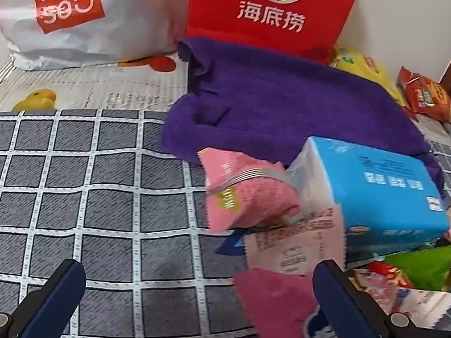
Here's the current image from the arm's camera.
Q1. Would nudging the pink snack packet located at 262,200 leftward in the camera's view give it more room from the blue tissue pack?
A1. Yes.

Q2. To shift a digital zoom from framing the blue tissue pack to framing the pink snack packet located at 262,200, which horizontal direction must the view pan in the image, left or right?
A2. Left.

